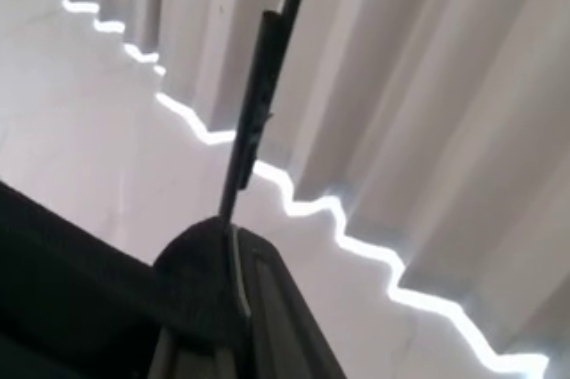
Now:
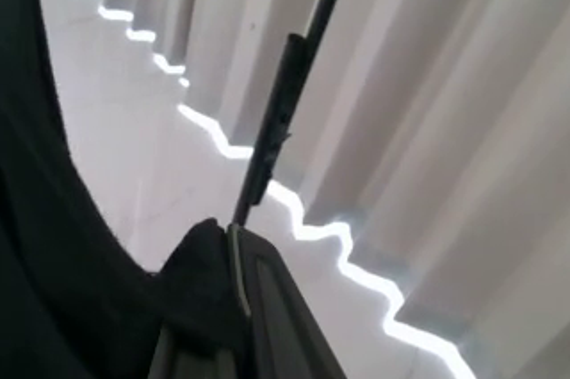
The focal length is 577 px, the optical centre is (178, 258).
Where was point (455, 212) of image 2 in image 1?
[441, 179]
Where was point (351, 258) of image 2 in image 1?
[347, 231]
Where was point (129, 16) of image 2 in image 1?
[94, 8]
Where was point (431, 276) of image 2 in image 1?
[430, 243]
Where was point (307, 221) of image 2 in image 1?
[297, 197]
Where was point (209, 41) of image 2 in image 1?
[180, 27]
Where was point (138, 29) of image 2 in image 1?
[105, 20]
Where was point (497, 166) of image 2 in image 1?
[480, 129]
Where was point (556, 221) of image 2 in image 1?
[543, 180]
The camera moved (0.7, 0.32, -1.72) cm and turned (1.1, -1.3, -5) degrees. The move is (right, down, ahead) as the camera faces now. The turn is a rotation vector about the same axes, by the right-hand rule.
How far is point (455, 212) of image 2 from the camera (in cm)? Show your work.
In image 1: (441, 179)
Lens distortion: small
With the camera's turn undone = (441, 179) rotated by (-1.1, 1.3, 5) degrees = (462, 213)
Parallax in x = 462 - 455 = 7 px, too small to triangulate
Depth ~ 122.0 cm
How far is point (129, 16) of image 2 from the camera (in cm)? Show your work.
In image 1: (94, 8)
Lens distortion: small
With the camera's turn undone = (94, 8) rotated by (-1.1, 1.3, 5) degrees = (129, 16)
Parallax in x = 129 - 129 = 0 px, too small to triangulate
Depth ~ 211.1 cm
